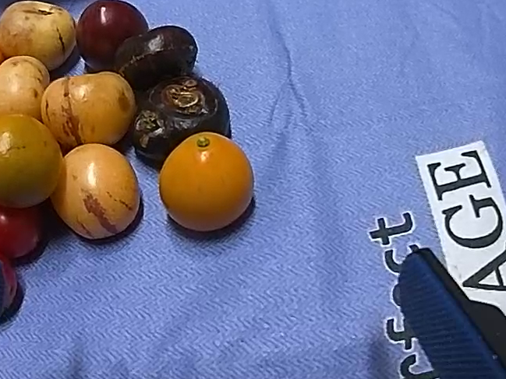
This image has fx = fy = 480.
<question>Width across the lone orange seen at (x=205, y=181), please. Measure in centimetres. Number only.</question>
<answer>3.8</answer>
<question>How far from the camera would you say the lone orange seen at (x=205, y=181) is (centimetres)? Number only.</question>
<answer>18.0</answer>
